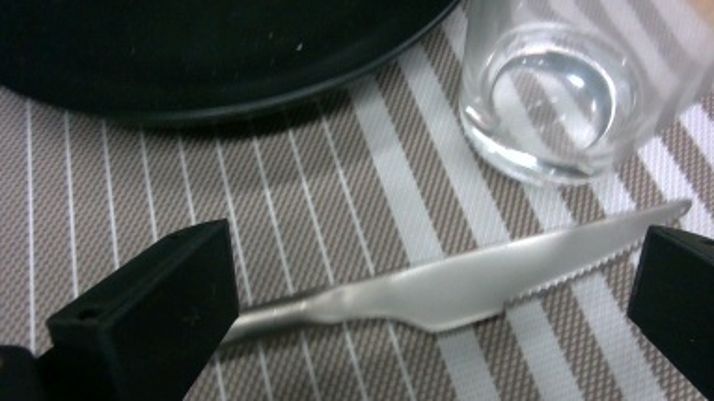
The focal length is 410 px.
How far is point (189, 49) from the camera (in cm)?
15.1
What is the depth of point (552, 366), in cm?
11.9
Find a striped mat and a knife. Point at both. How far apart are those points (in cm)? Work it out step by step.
Striped mat: pixel (373, 187), depth ≈ 13.9 cm
Knife: pixel (448, 284), depth ≈ 12.2 cm
Gap across the image ≈ 3.9 cm
Depth gap = 13.9 - 12.2 = 1.7 cm
Straight-line distance = sqrt(gap across the image^2 + depth gap^2) = sqrt(3.9^2 + 1.7^2) = 4.3 cm
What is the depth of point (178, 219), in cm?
13.4
